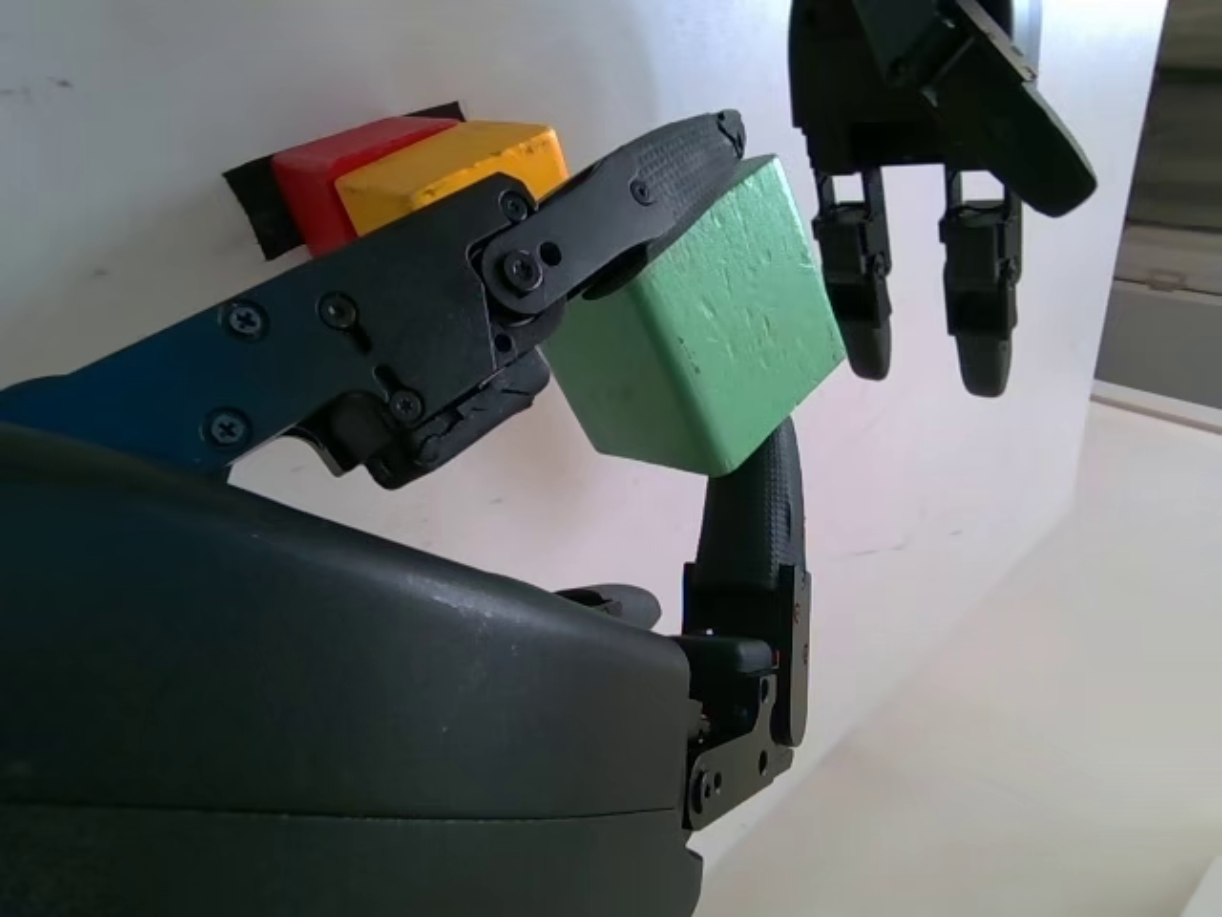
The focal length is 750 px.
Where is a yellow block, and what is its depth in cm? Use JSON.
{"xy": [388, 190], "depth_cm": 18.6}
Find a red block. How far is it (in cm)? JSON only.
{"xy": [308, 170], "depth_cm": 21.9}
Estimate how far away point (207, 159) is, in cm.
22.9
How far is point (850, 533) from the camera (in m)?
0.570
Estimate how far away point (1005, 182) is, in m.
0.229
